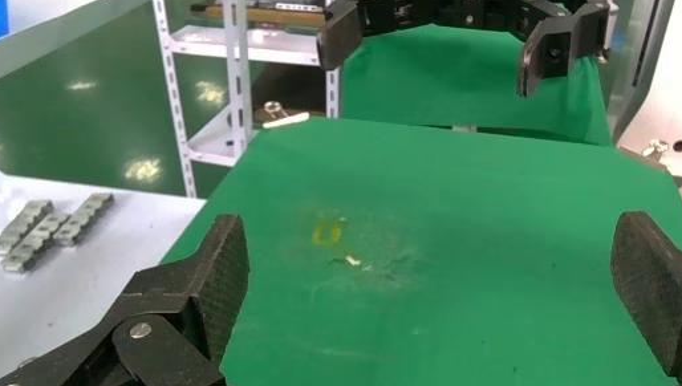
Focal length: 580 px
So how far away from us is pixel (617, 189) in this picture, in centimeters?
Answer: Somewhere near 74.1 centimeters.
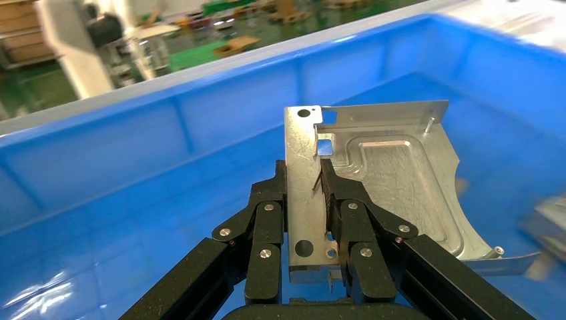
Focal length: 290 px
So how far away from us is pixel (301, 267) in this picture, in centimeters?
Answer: Somewhere near 13.5 centimeters.
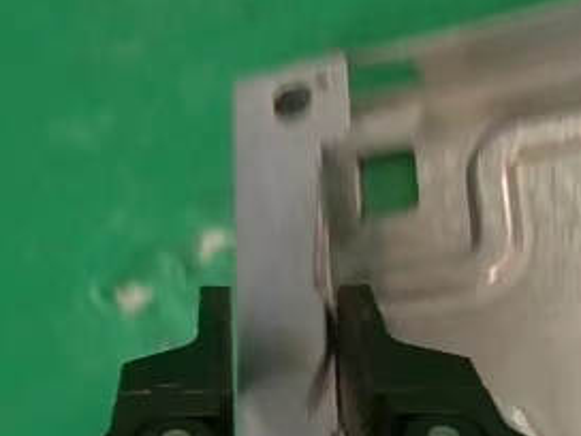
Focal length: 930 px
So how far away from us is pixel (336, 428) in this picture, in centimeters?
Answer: Somewhere near 15.2 centimeters.
